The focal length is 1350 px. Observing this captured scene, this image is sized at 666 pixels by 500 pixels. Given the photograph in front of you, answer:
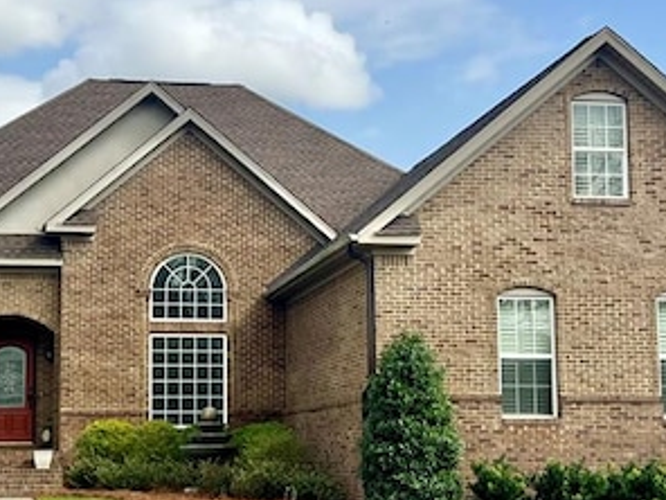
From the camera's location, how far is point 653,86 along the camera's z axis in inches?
825

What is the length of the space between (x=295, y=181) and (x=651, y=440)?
36.2ft

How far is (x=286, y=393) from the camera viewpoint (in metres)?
25.0

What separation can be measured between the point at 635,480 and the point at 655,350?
2435 mm

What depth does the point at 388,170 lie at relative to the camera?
2997 centimetres

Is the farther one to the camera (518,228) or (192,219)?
(192,219)

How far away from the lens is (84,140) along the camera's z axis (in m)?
26.2

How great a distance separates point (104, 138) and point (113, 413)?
602 cm

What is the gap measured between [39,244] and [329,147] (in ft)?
26.3

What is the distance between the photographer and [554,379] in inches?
791

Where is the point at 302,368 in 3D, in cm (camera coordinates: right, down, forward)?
(-54, 209, 2397)

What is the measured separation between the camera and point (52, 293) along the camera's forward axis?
25.3 m

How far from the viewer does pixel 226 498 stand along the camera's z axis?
826 inches

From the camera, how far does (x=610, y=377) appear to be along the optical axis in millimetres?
20236

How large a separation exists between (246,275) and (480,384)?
704 cm

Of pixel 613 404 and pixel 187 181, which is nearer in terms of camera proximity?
pixel 613 404

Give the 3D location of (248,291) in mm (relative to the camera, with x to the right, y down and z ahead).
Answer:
(-1596, 786, 25517)

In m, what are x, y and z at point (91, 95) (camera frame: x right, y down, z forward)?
(-5.69, -3.63, 31.65)

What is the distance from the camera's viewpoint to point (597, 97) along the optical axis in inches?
829

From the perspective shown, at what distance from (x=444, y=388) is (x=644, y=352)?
3.35 metres

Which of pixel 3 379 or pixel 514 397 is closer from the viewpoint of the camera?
pixel 514 397
